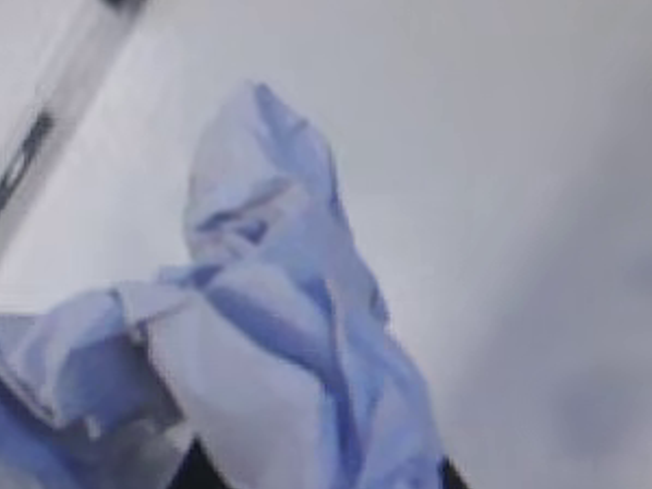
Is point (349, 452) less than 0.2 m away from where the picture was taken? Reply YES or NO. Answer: YES
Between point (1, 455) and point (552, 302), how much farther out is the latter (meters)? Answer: Around 0.122 m
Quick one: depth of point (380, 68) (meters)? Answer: Around 0.238 m
